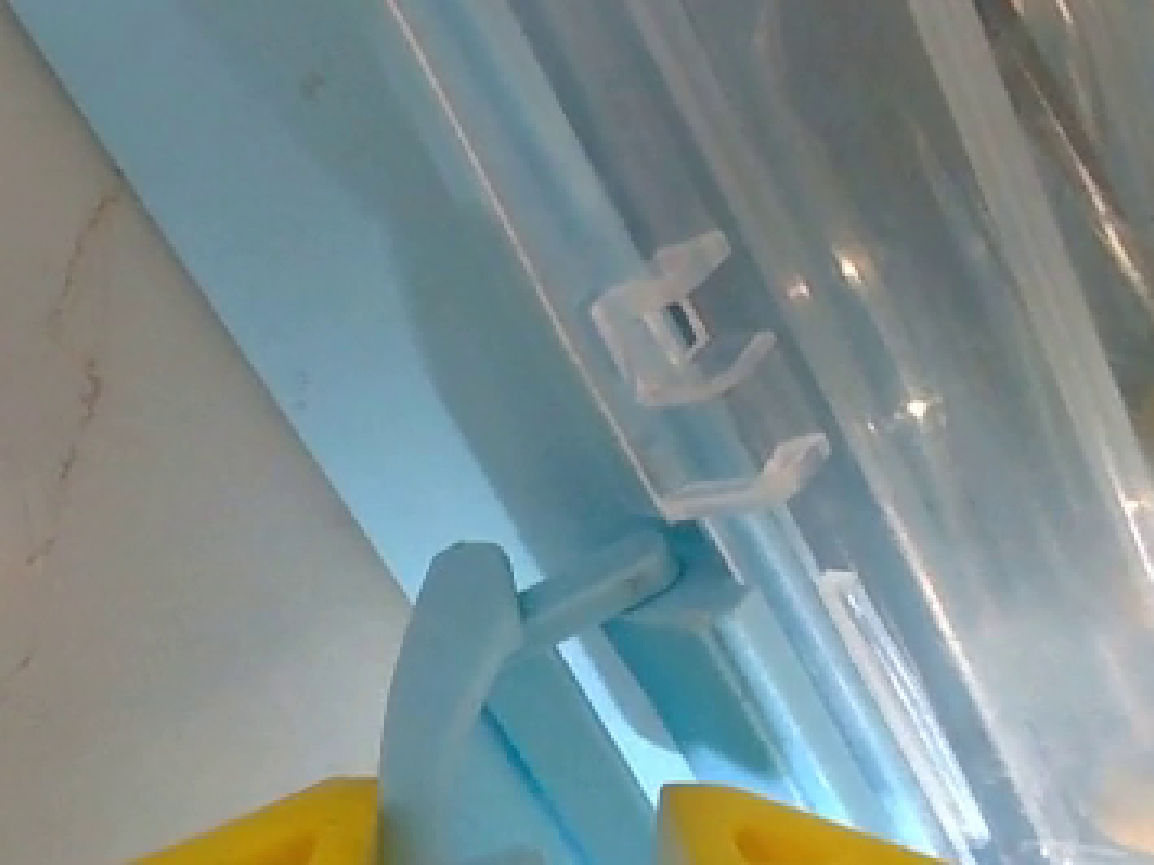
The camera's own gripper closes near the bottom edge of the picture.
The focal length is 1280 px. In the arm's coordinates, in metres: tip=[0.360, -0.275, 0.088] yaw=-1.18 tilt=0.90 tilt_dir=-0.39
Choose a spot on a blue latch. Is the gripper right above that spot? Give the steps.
Blue latch: pixel (443, 704)
Going straight down, the gripper lands at: (530, 851)
Error right in the image: about -0.003 m
Error up in the image: about 0.011 m
Image right, in the arm's axes = (cos(yaw), sin(yaw)) = (cos(-1.18), sin(-1.18)) = (0.381, -0.925)
Image up, in the arm's axes = (-sin(yaw), cos(yaw)) = (0.925, 0.381)
Move = error right * image right + error up * image up = -0.003 * (0.381, -0.925) + 0.011 * (0.925, 0.381) = (0.009, 0.007) m
Goal = tip + move = (0.360, -0.275) + (0.009, 0.007) = (0.369, -0.268) m
Distance to move = sqrt(0.009^2 + 0.007^2) = 0.011 m
Lined up (within 0.02 m)? 0.011 < 0.02, so yes
